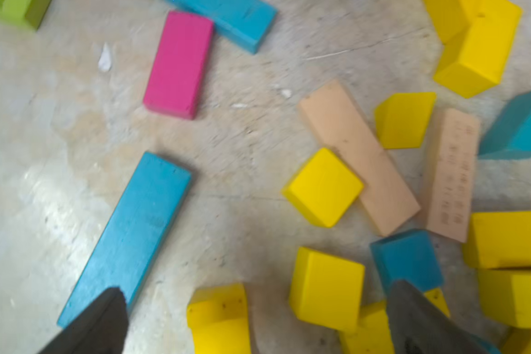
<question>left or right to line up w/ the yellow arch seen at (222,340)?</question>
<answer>Left.</answer>
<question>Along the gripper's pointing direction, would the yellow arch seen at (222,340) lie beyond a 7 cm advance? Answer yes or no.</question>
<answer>No.</answer>
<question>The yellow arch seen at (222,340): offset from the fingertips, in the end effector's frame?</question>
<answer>Left 1.6 cm, down 6.5 cm, forward 3.1 cm.</answer>
